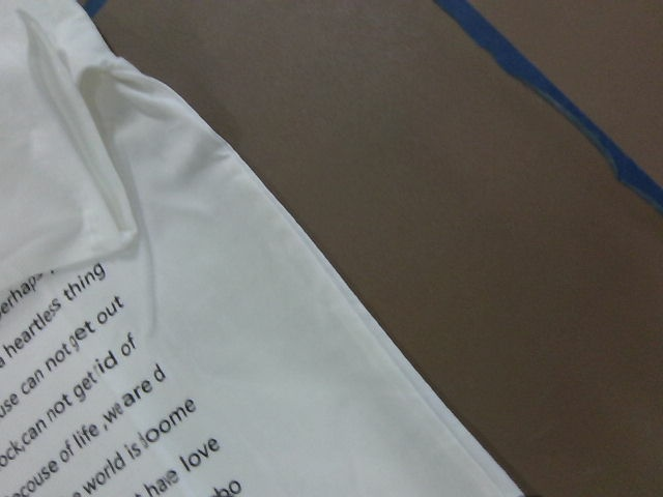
Operator: Which is the more distant of point (x=422, y=309) and point (x=46, y=354)?
Robot: point (x=46, y=354)
Operator: How far does the camera sit from point (x=343, y=430)? Round it.
Robot: 21 cm
Operator: Estimate the distance between the camera and point (x=633, y=104). Round it.
Robot: 19 cm
Operator: Estimate the camera's range to point (x=589, y=420). Round it.
Robot: 19 cm
Operator: How far from the camera would you say point (x=355, y=144) is? Round it.
Robot: 22 cm
